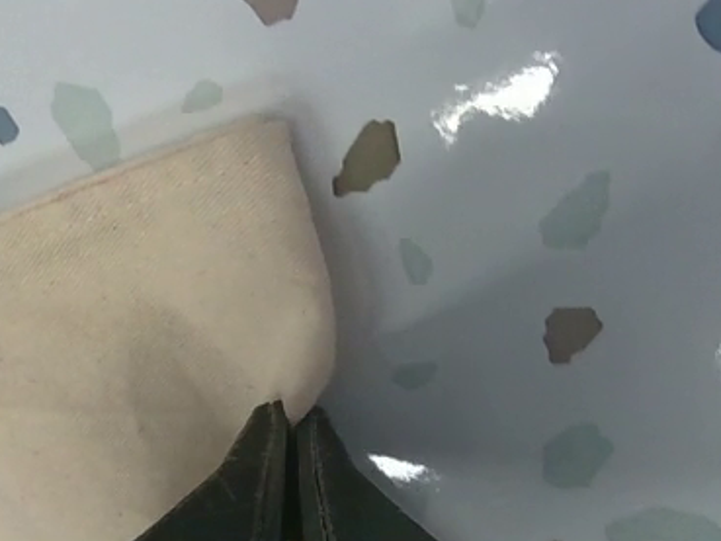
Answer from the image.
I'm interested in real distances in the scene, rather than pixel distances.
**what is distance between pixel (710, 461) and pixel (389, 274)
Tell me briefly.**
I get 6.2 cm.

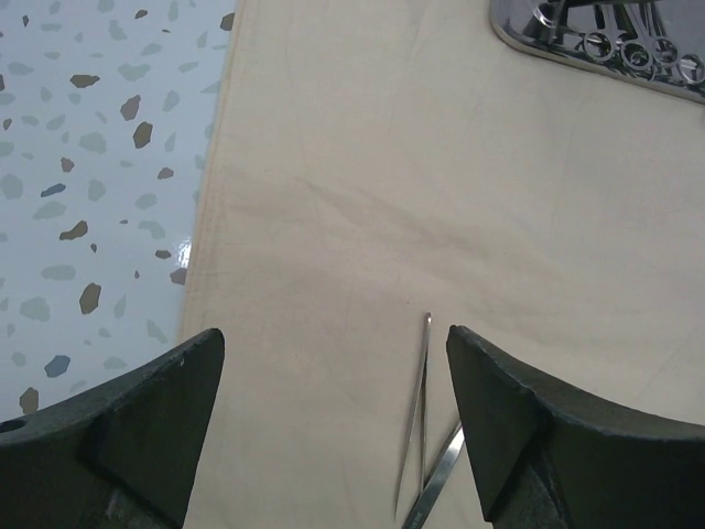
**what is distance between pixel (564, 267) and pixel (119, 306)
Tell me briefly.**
I get 30.6 cm.

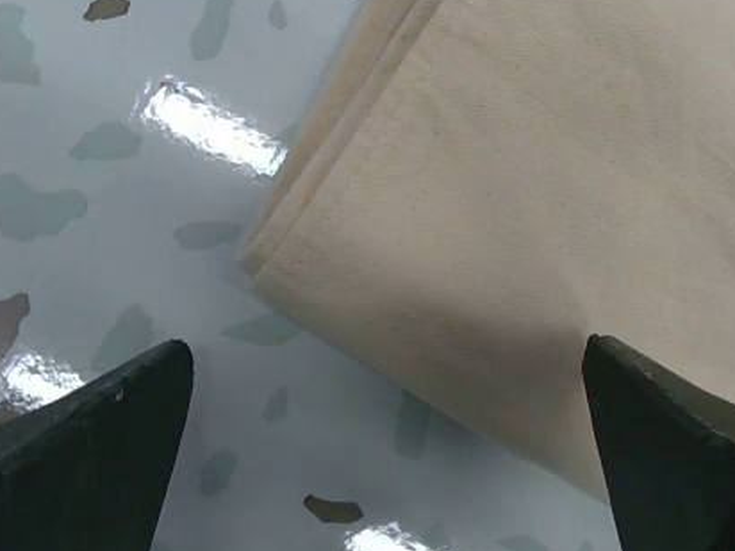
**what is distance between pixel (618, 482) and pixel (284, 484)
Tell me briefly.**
I get 7.9 cm.

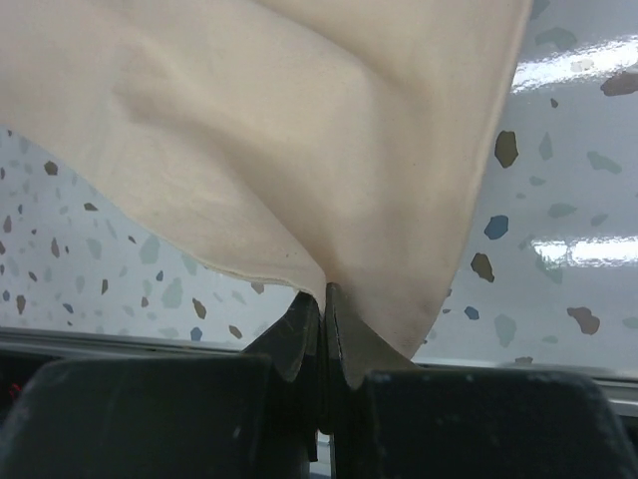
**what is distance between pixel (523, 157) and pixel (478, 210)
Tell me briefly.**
I get 3.8 cm.

